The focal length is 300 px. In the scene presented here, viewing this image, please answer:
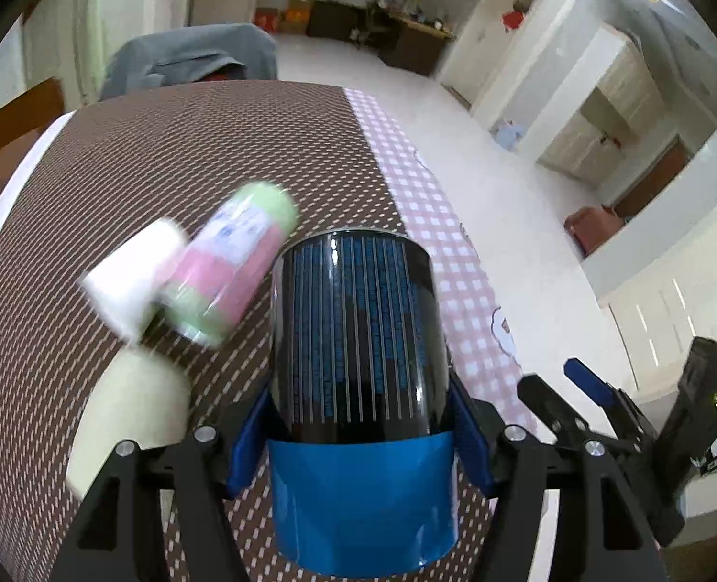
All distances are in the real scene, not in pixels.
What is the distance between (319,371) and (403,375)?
0.023 metres

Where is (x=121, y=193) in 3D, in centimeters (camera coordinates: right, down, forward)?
(-28.1, -11.9, 25.1)

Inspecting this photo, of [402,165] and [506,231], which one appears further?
[506,231]

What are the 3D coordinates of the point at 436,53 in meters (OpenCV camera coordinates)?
(0.986, -3.016, 2.722)

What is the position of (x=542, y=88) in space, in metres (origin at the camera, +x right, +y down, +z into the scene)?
(1.816, -2.033, 1.968)

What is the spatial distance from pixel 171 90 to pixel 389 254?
60.7 cm

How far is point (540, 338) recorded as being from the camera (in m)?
1.370

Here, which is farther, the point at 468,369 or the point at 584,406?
the point at 584,406

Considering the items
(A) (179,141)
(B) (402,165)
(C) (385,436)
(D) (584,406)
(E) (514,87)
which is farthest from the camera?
(E) (514,87)

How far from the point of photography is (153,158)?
0.947 feet

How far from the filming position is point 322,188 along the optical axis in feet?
1.094

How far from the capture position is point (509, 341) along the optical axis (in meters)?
0.307

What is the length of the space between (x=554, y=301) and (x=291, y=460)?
1.952m

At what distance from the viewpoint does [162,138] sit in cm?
31.1

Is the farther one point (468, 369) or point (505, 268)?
point (505, 268)

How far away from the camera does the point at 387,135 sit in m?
0.449

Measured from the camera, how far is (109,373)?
0.421 ft

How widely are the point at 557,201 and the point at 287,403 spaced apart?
3.157 m

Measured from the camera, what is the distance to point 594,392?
7.02 inches

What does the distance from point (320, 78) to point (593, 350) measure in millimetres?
3093

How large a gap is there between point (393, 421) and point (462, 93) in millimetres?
4100

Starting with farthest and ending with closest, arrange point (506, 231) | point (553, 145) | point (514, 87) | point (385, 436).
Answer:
point (553, 145)
point (514, 87)
point (506, 231)
point (385, 436)

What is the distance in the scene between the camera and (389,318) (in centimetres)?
8.3
